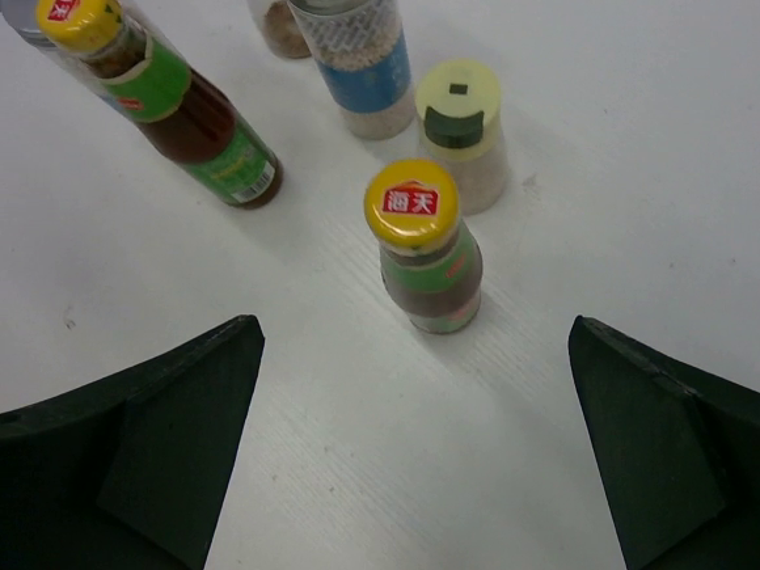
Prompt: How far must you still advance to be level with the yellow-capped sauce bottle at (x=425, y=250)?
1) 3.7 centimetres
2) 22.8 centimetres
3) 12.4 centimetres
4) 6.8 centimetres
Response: 1

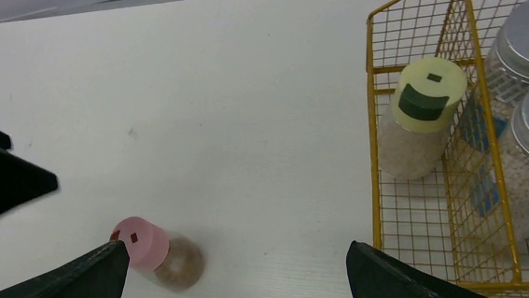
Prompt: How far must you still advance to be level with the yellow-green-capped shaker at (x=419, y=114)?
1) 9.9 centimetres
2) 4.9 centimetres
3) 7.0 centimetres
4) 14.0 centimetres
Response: 4

